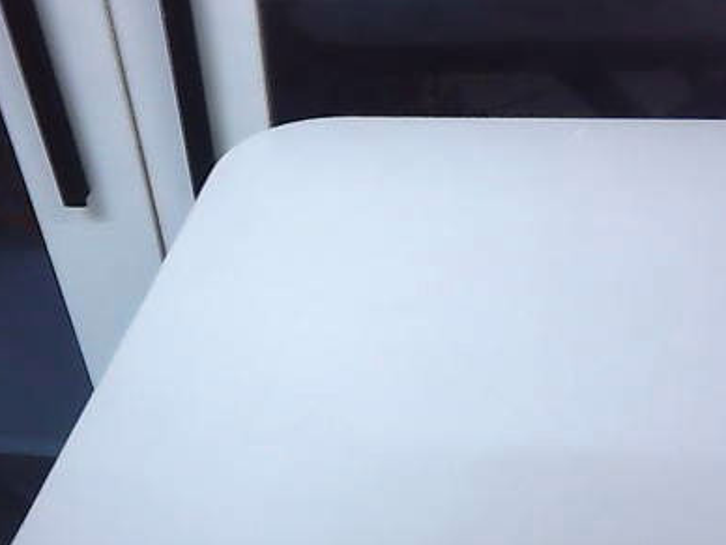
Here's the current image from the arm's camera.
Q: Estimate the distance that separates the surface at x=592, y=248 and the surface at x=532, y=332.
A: 0.047 m
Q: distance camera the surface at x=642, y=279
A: 0.263 m
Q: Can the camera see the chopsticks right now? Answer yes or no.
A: no
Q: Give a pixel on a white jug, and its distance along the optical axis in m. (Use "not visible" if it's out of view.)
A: not visible
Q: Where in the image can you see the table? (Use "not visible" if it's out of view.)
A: x=537, y=411
